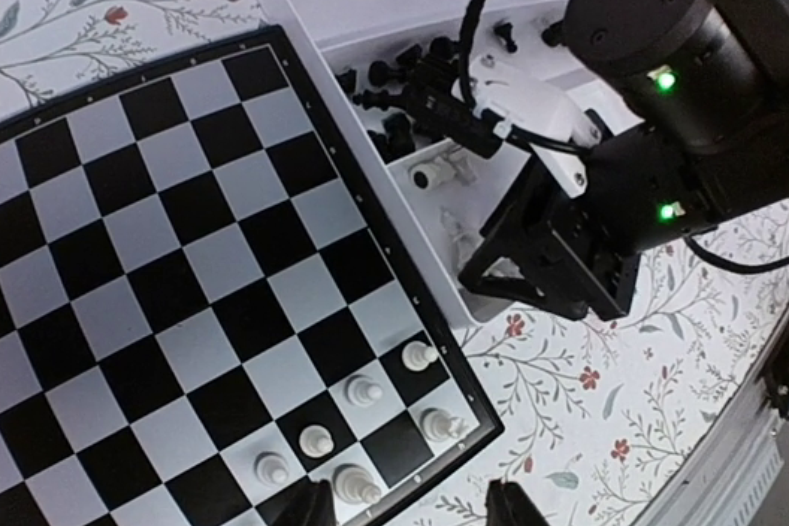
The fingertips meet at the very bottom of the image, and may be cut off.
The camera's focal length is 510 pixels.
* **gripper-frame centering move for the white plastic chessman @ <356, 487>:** left by 27 mm; down by 117 mm
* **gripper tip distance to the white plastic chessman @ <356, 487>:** 152 mm
